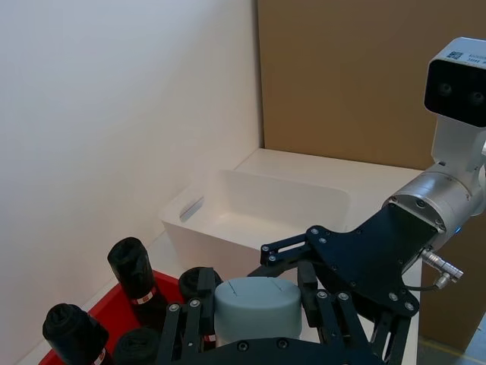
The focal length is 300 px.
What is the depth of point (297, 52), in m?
0.829
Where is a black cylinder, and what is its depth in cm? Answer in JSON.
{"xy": [74, 334], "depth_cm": 29.5}
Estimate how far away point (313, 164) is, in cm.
88.4
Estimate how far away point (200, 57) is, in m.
0.679
